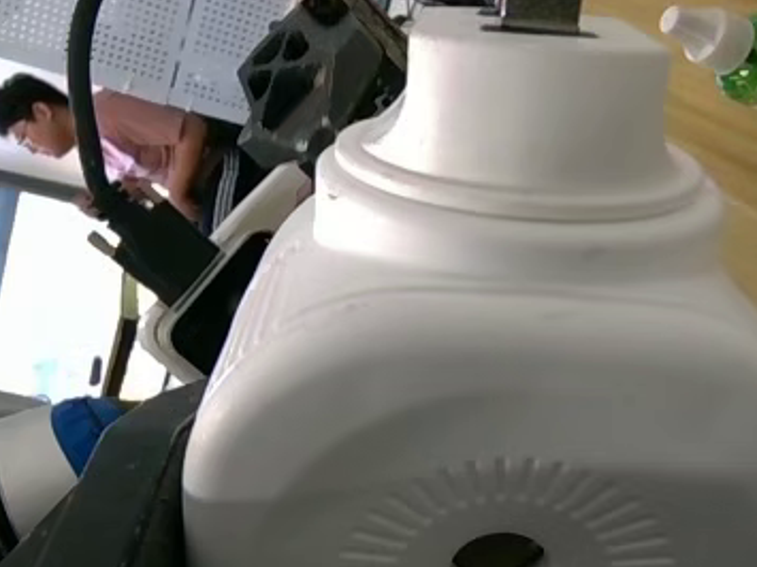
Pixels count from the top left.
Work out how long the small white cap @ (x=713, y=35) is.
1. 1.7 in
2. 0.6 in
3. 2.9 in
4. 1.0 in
1.
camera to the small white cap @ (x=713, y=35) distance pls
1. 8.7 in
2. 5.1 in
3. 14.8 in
3.
